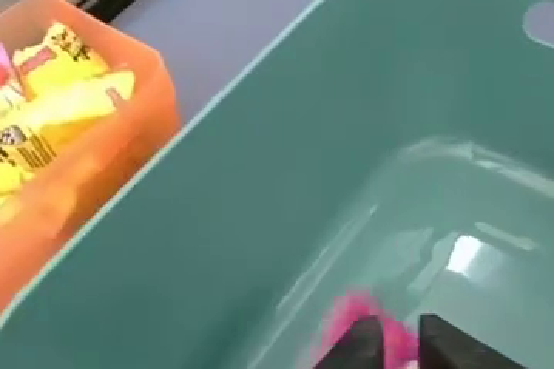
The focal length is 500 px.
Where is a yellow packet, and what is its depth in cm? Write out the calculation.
Position in the image: (56, 62)
Edges: (17, 72), (86, 45)
Size in pixels = √((86 - 17)² + (72 - 45)²) = 74 px
True size ≈ 4.1 cm
Distance = focal length × true size / size in pixels = 500 × 4.1 / 74 = 27.7 cm
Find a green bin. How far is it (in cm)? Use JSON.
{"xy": [429, 165], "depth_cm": 30.3}
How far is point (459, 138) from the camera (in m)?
0.298
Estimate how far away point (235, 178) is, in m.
0.209
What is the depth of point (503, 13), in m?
0.232
